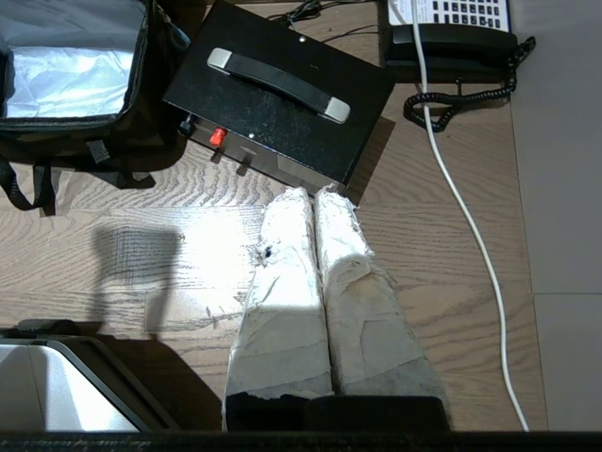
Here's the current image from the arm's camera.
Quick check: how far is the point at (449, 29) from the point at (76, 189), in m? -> 0.656 m
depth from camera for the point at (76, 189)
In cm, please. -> 65.6 cm
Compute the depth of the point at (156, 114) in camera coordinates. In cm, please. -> 57.2 cm
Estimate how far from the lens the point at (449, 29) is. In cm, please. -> 64.2 cm
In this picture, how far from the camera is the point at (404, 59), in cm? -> 66.2 cm
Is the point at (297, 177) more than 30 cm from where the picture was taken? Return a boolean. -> true
